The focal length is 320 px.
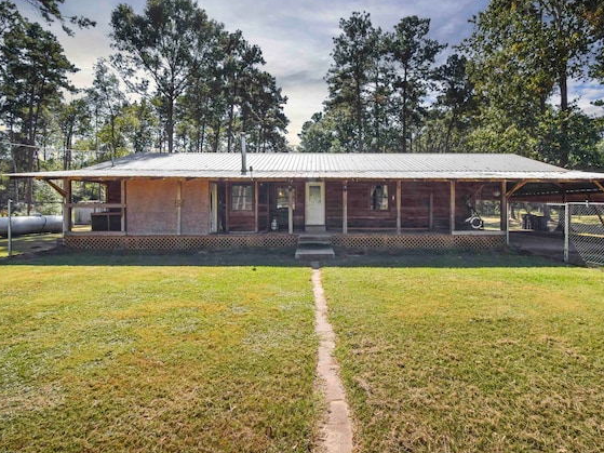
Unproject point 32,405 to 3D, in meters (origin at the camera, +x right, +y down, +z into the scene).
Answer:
(-2.40, 1.60, 3.02)

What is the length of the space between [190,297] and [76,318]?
173 centimetres

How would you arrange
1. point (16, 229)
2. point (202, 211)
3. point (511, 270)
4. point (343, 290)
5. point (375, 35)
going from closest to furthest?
1. point (343, 290)
2. point (511, 270)
3. point (202, 211)
4. point (16, 229)
5. point (375, 35)

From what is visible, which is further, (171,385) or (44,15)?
(44,15)

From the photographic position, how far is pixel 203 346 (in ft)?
13.5

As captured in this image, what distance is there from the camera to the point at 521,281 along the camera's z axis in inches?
284

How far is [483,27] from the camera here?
21657 mm

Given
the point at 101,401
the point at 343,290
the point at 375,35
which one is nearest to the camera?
the point at 101,401

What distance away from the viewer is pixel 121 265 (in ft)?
32.0

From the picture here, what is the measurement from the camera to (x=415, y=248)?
40.2 feet

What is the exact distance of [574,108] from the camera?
19846 mm

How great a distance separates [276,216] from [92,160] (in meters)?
37.1

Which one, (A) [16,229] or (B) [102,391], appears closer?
(B) [102,391]

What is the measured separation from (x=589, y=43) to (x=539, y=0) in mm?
4164

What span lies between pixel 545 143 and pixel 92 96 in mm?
41569

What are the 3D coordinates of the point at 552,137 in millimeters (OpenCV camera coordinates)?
(15653, -5534, 19365)

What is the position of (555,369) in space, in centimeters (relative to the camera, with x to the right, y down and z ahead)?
(278, 156, 339)

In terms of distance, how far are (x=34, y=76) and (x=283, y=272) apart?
111ft

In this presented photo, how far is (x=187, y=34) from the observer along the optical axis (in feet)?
84.5

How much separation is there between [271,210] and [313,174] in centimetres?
339

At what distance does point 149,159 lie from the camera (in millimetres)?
16246

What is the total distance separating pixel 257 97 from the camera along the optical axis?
32.5 m

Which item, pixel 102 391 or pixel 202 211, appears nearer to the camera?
pixel 102 391
